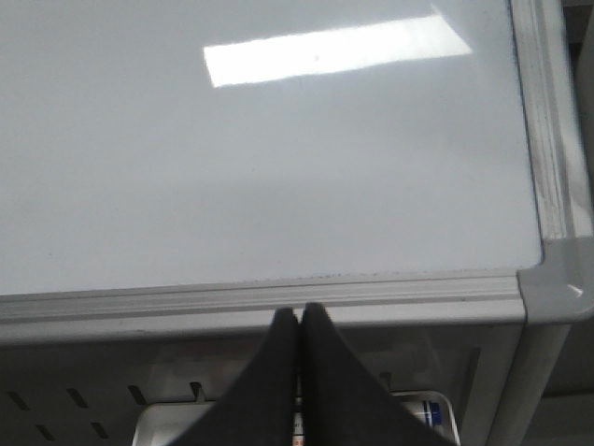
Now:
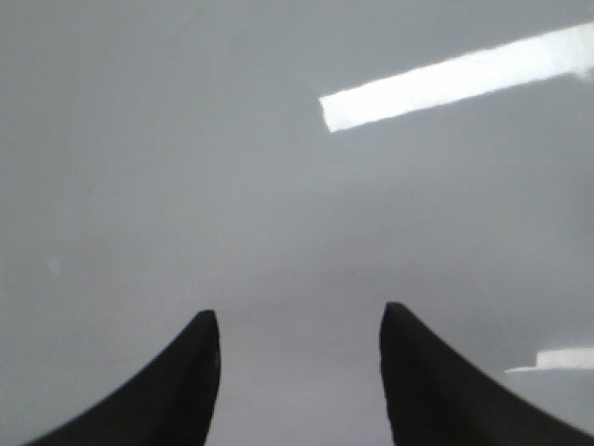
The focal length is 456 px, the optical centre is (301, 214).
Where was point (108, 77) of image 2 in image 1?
out of view
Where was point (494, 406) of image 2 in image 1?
on the gripper
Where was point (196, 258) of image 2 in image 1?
out of view
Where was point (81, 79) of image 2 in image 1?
out of view
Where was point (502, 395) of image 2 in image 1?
on the gripper
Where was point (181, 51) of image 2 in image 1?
out of view
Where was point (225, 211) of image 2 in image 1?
out of view
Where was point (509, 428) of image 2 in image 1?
on the gripper
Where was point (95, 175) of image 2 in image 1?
out of view
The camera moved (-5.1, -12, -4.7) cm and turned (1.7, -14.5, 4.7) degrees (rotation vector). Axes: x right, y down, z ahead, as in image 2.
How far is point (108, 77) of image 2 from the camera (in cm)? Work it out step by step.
In image 1: out of view, so can't triangulate
Estimated depth ≈ 33.9 cm
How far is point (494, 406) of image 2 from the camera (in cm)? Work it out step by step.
In image 1: it moves with the camera, so can't triangulate
Estimated depth ≈ 7.1 cm
